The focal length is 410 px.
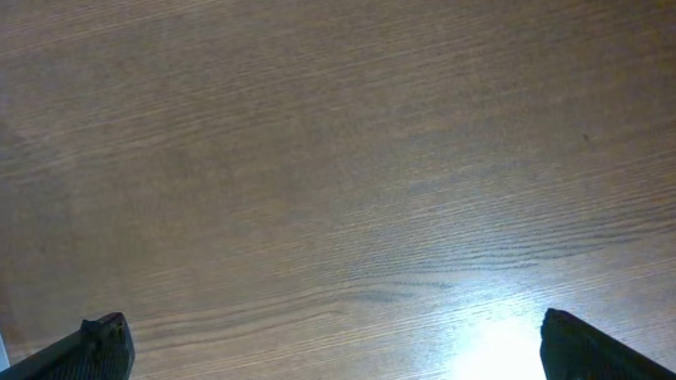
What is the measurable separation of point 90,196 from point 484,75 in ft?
1.12

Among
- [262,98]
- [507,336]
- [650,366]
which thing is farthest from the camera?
[507,336]

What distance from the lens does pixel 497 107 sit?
33.9 cm

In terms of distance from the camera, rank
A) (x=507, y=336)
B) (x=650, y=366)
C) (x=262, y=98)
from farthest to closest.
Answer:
(x=507, y=336)
(x=262, y=98)
(x=650, y=366)

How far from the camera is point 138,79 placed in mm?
328

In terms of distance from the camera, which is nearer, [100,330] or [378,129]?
[100,330]

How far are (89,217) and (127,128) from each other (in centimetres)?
8.2

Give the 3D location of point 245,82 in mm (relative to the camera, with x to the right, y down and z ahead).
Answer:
(-76, -88, 331)

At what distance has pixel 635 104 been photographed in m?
0.34

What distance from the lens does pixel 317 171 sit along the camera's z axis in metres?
0.34

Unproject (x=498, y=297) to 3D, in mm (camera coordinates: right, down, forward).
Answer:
(137, 92, 352)

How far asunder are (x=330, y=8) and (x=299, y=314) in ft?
0.84

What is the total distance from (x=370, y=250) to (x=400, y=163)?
0.08 m

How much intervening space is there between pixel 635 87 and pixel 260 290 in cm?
35.7

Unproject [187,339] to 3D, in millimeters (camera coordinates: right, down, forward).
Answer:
(-130, 129, 347)

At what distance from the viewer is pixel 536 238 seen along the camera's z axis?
13.74 inches

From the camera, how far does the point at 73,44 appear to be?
0.32m

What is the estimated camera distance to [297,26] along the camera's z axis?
0.33 meters

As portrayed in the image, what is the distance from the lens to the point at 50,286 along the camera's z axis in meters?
0.34

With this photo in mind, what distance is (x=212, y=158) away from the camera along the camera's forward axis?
1.098 feet

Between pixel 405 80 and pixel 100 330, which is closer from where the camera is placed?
pixel 100 330

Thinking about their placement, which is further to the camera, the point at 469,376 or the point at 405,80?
the point at 469,376

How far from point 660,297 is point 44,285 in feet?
1.74
